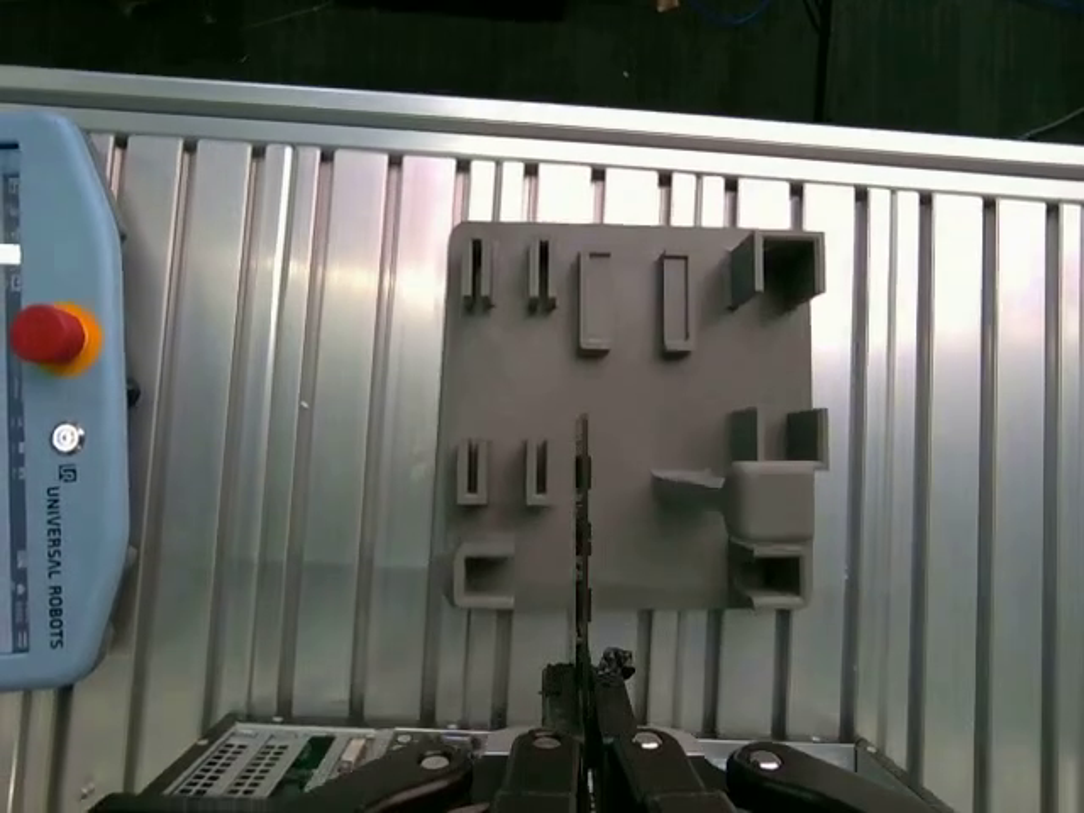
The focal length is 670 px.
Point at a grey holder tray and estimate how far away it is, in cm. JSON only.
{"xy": [668, 334], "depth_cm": 37.2}
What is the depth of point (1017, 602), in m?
0.386
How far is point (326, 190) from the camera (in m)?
0.388
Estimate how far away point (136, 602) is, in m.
0.367
